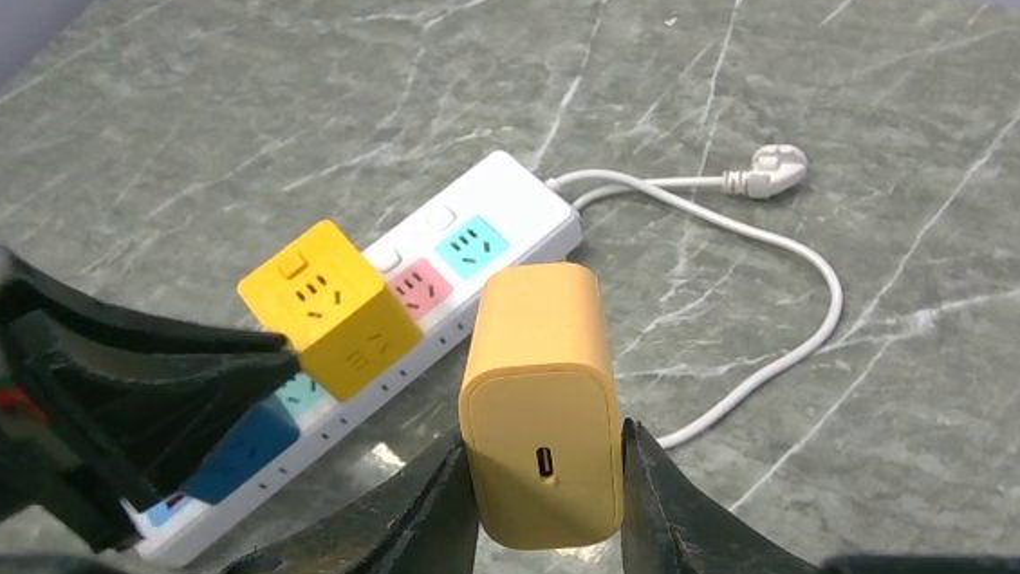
Question: Using the wall plug as the anchor, say whether the white power strip is right or left of it in the image.
Answer: left

Question: Is the width of the wall plug small enough for fingers that open to 47 millimetres? Reply YES or NO.
Answer: YES

